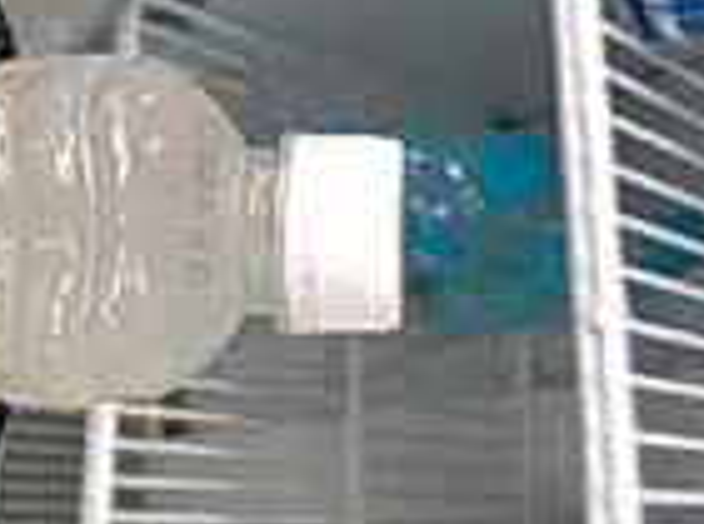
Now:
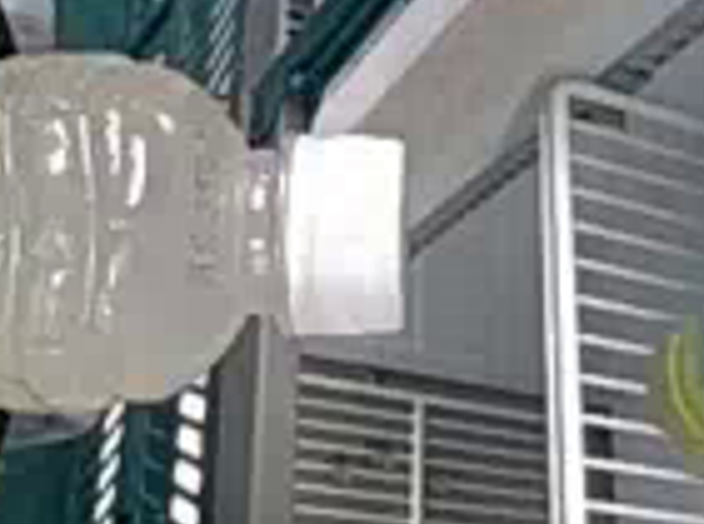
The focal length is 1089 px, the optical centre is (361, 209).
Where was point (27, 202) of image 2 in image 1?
moved
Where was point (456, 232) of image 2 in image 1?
hidden
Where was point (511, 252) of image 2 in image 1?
hidden
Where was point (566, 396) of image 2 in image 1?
hidden
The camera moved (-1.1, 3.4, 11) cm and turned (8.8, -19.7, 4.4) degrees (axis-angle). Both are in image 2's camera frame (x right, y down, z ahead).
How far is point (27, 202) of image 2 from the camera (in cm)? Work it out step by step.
Same point in image 1: it moved, so can't triangulate
Depth ≈ 14.6 cm
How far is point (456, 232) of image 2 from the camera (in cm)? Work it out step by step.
Same point in image 1: hidden, so can't triangulate
Depth ≈ 67.2 cm
